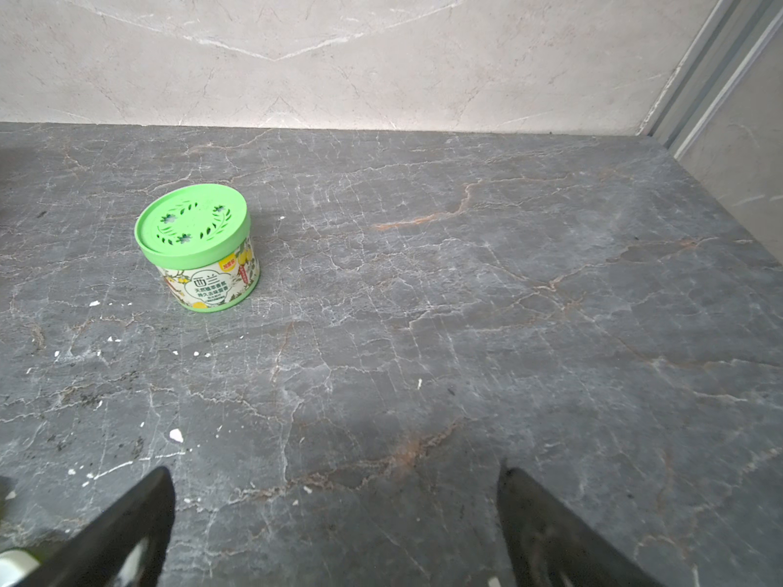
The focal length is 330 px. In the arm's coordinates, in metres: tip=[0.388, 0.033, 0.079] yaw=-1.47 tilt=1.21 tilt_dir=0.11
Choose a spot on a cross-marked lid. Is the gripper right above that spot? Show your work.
Cross-marked lid: pixel (191, 227)
Going straight down, the gripper lands at: (347, 532)
Gap right in the picture ≈ -0.096 m
Gap up in the picture ≈ 0.138 m
Picture right, in the arm's axes = (cos(yaw), sin(yaw)) = (cos(-1.47), sin(-1.47)) = (0.101, -0.995)
Picture up, in the arm's axes = (-sin(yaw), cos(yaw)) = (0.995, 0.101)
Move = gap right × picture right + gap up × picture up = -0.096 × (0.101, -0.995) + 0.138 × (0.995, 0.101) = (0.128, 0.109) m
Target = tip + move = (0.388, 0.033) + (0.128, 0.109) = (0.516, 0.142) m
Length of the move = √(0.128² + 0.109²) = 0.168 m
Lined up (within 0.02 m)? 0.168 ≥ 0.02, so no
